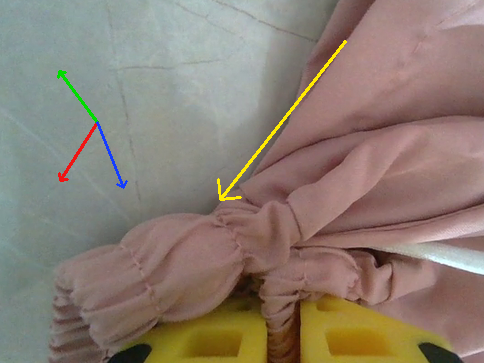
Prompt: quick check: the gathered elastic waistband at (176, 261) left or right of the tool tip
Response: Left

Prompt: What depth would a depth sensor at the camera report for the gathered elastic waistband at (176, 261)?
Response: 6.5 centimeters

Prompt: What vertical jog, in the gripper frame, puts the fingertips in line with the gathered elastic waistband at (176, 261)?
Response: Up 2.9 centimeters

